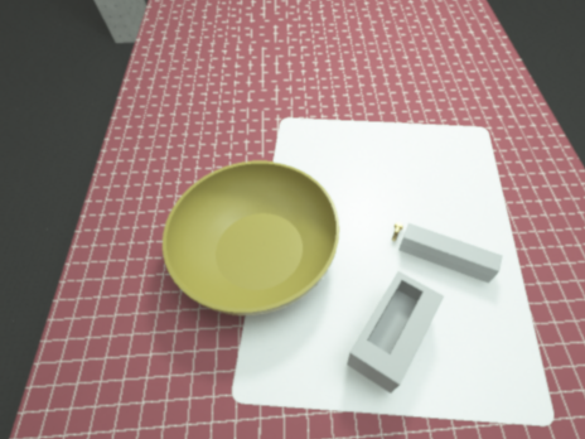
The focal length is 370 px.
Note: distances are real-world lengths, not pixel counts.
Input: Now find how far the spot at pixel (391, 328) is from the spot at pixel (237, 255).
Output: Roughly 21.9 centimeters
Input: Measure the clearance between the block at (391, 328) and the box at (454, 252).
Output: Roughly 5.9 centimeters
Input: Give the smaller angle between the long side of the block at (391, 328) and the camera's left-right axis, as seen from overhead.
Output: Roughly 55 deg
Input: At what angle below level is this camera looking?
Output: Roughly 57 deg
